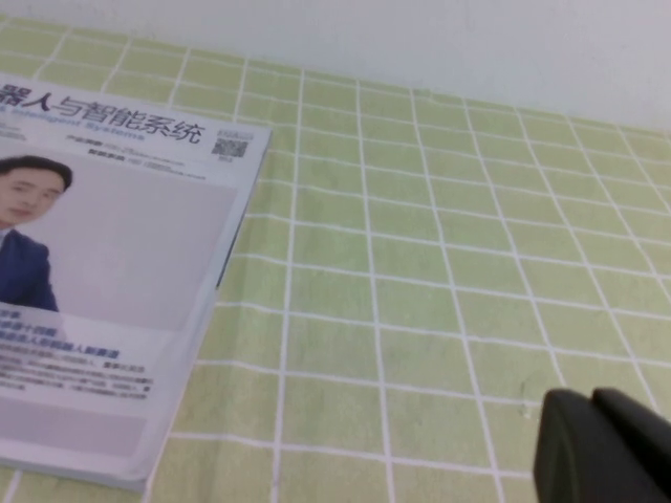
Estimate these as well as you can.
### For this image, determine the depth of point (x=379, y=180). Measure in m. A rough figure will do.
About 0.45 metres.

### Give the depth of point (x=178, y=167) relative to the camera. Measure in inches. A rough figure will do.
About 16 inches.

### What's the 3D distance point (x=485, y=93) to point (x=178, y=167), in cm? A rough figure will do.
About 31 centimetres.

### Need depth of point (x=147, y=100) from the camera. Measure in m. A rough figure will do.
About 0.47 metres.

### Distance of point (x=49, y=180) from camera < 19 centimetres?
No.

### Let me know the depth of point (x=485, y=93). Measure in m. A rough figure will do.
About 0.58 metres.

